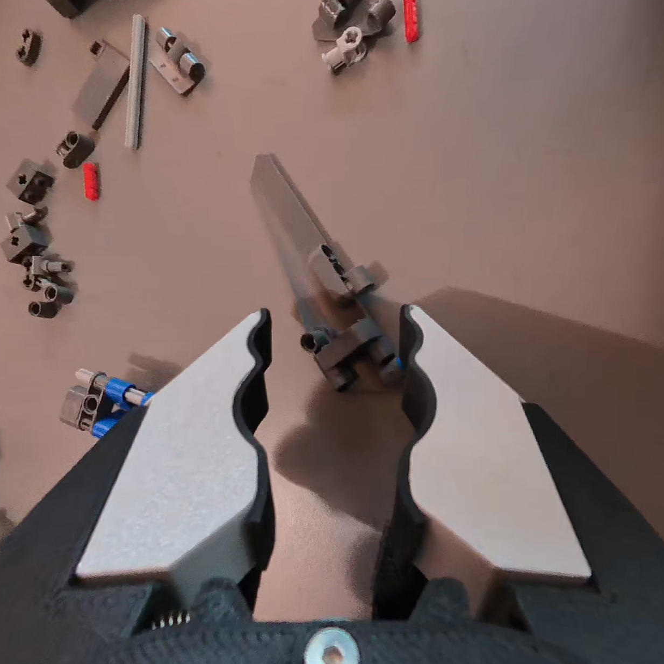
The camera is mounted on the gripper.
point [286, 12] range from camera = 17.6 cm
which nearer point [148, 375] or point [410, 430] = point [410, 430]
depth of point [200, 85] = 18.5 cm
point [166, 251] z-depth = 18.3 cm
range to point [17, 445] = 19.7 cm
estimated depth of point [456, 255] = 15.1 cm
